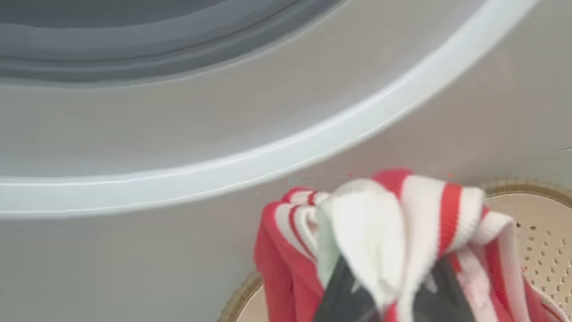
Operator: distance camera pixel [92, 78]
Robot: 26.3cm
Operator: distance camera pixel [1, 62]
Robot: 25.1cm
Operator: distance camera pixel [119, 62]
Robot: 26.1cm
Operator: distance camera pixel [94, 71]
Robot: 26.1cm
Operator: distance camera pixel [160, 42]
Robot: 25.9cm
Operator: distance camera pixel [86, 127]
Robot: 27.9cm
